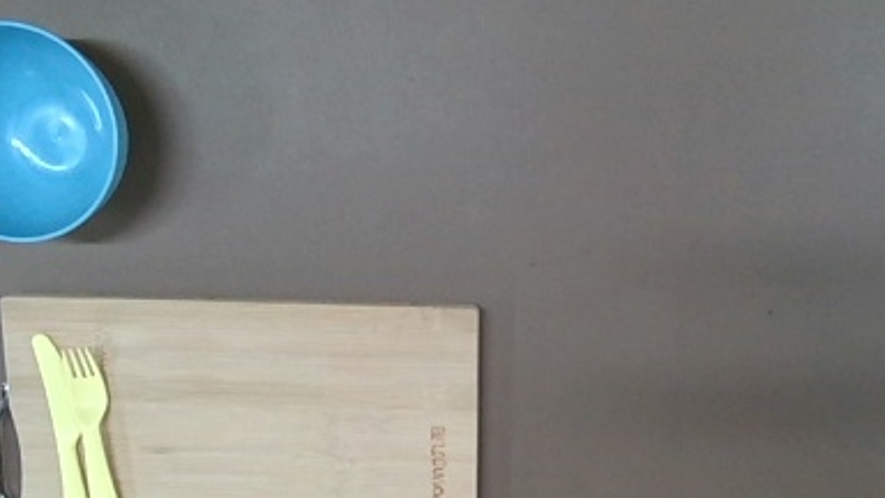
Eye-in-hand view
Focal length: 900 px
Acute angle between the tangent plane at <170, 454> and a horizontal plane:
1°
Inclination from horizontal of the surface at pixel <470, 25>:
0°
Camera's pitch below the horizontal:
81°
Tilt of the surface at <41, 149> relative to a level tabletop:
8°
